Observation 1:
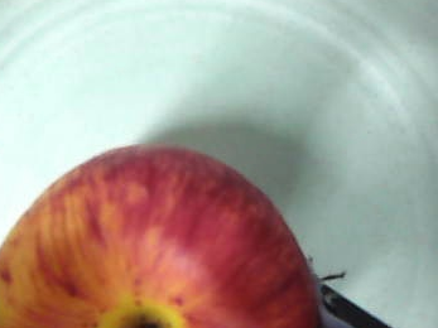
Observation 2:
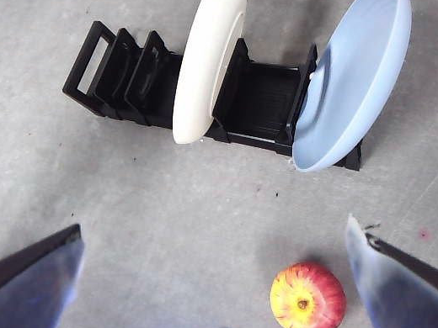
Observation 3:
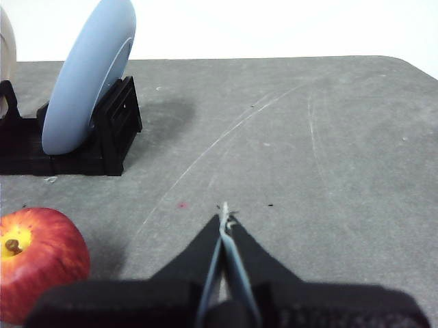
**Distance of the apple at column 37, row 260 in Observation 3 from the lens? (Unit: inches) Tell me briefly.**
Roughly 7.4 inches from the viewpoint.

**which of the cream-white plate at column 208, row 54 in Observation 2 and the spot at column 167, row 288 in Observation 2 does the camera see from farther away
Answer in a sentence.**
The cream-white plate at column 208, row 54 in Observation 2 sits farther back.

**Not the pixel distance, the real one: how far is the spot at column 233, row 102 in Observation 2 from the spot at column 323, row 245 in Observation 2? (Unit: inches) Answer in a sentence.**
It comes to 8.3 inches.

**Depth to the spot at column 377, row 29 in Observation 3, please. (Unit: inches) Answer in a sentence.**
It's 27.3 inches away.

